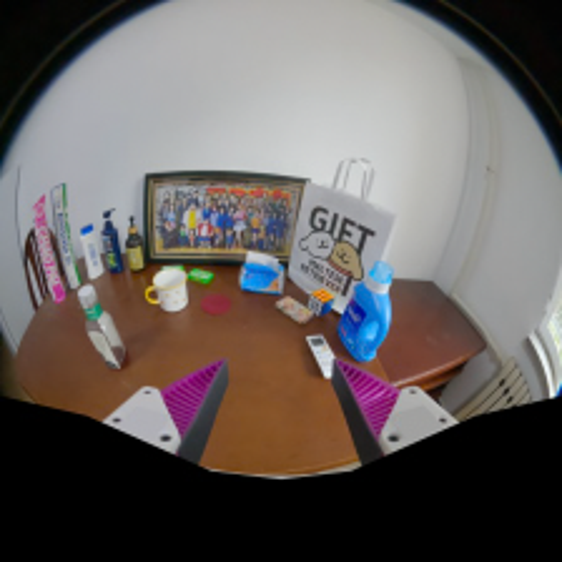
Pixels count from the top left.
### Identify the one closer to the camera: the small white mug @ <169, 289> or the white gift bag @ <342, 247>.
[1] the small white mug [2] the white gift bag
1

### Identify the one closer to the camera: the point at <164, 355> or the point at <181, 109>.
[1] the point at <164, 355> [2] the point at <181, 109>
1

### Identify the one closer to the camera: the brown wooden table @ <252, 427> or the back wall @ <252, 101>.
[1] the brown wooden table [2] the back wall
1

### Identify the one closer to the camera: the desk @ <252, 377> or the point at <430, 219>.
[1] the desk @ <252, 377> [2] the point at <430, 219>
1

### Identify the one closer to the camera: the point at <367, 292> or the point at <257, 312>.
[1] the point at <257, 312> [2] the point at <367, 292>
2

### Identify the one closer to the camera: the blue plastic bottle @ <367, 312> or the point at <196, 191>.
[1] the blue plastic bottle @ <367, 312> [2] the point at <196, 191>
1

### Roughly how far is the back wall @ <252, 101> from the small white mug @ <169, 289> in the actual scene?
[1] 9.0 cm [2] 34.9 cm [3] 68.7 cm [4] 17.7 cm
3

### Distance from the desk @ <252, 377> to the white gift bag @ <342, 247>?
[1] 41.1 cm [2] 25.2 cm [3] 67.0 cm
1

